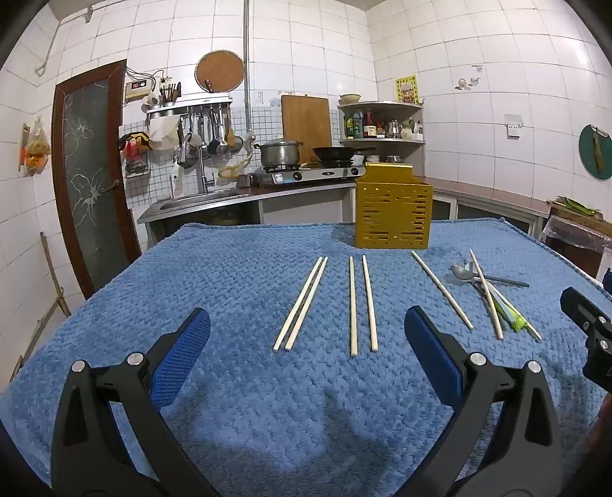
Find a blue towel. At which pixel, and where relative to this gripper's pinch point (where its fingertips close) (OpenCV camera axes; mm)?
[191,275], offset (-197, 21, 244)

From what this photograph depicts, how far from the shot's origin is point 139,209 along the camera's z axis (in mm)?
1322

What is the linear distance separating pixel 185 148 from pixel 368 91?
181.4cm

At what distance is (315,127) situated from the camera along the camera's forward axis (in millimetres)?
1762

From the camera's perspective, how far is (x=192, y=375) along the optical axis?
18.4cm

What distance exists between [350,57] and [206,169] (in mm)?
1727

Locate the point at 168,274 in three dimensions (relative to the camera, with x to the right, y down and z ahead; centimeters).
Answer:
(-25.1, 5.6, 37.7)

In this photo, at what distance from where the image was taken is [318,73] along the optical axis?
64.69 inches

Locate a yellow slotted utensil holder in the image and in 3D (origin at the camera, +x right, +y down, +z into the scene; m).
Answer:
(394, 214), at (0.168, -0.055, 0.424)

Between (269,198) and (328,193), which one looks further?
(328,193)

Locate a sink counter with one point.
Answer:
(199, 199)

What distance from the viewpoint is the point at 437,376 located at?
0.223ft

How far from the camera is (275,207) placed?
1.257m

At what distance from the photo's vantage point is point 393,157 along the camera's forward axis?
74.99 inches

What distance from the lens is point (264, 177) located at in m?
1.350

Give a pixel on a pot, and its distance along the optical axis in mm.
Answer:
[281, 153], 1325 mm

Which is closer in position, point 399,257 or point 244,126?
point 399,257

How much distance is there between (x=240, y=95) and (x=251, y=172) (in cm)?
60.1

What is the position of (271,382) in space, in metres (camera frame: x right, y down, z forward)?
(-0.031, 0.124, 0.185)

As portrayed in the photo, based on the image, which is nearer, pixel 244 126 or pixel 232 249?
pixel 232 249

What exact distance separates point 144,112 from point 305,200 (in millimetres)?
1273
